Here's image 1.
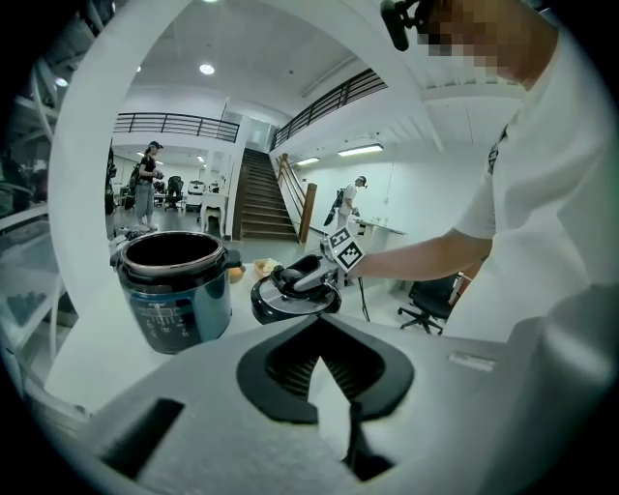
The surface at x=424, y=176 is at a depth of 2.18 metres.
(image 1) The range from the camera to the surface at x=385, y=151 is 2.75 metres.
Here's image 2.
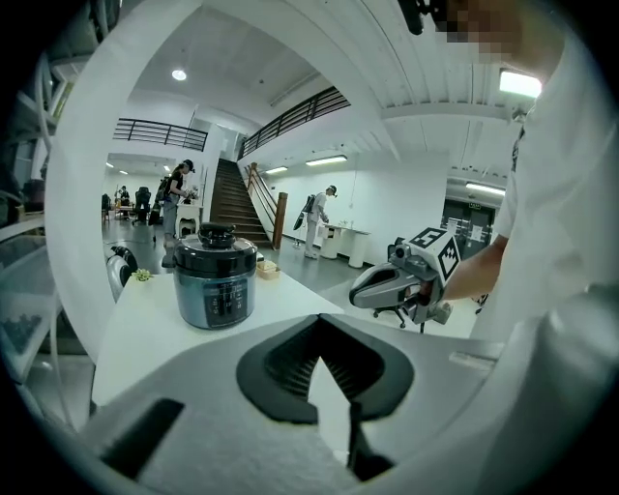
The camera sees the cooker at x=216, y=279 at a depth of 0.30 metres.
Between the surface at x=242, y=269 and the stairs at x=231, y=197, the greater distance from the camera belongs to the stairs at x=231, y=197.
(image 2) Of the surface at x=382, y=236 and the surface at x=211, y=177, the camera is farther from the surface at x=382, y=236.
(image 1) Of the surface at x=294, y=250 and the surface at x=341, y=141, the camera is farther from the surface at x=341, y=141.
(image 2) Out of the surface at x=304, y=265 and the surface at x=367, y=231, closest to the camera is the surface at x=304, y=265.
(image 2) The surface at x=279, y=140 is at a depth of 3.23 metres.
